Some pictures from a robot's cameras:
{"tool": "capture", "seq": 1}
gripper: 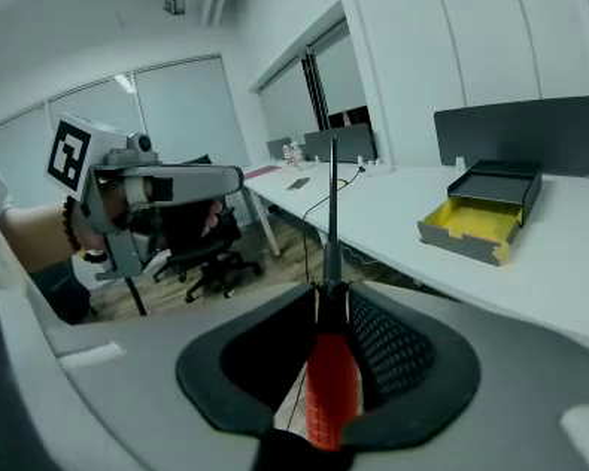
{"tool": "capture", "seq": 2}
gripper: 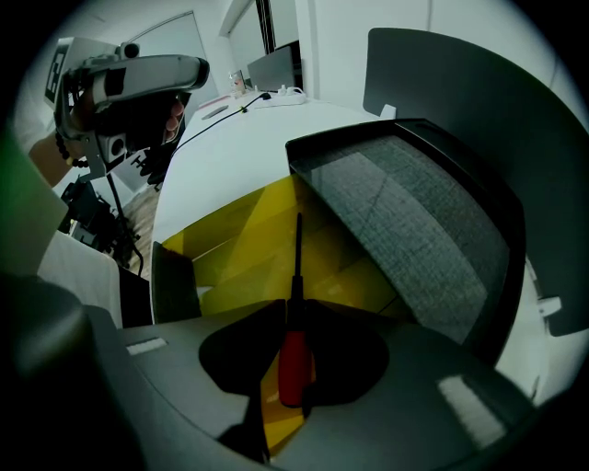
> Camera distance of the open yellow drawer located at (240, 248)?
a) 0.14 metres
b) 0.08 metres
a
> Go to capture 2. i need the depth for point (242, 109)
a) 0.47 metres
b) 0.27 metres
a
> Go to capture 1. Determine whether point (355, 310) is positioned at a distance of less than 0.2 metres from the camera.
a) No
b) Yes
b
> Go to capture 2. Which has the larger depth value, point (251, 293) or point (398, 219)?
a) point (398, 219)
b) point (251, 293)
b
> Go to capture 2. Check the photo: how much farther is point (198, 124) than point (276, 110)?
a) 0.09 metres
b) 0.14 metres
b
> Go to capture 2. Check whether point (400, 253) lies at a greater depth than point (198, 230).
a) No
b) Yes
a
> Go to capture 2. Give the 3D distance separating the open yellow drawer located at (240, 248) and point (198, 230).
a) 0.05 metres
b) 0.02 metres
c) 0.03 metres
a
